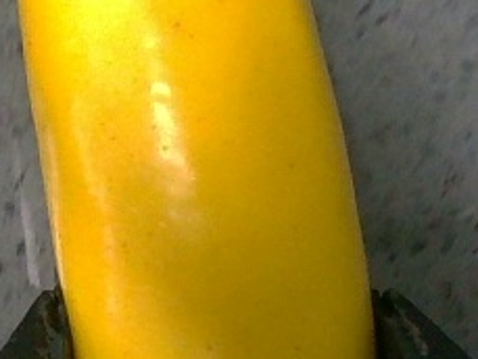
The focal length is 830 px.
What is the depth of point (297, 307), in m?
0.081
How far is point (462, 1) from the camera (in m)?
0.157
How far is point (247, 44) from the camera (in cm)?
8.4
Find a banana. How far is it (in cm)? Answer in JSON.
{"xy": [201, 207], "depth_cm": 8.1}
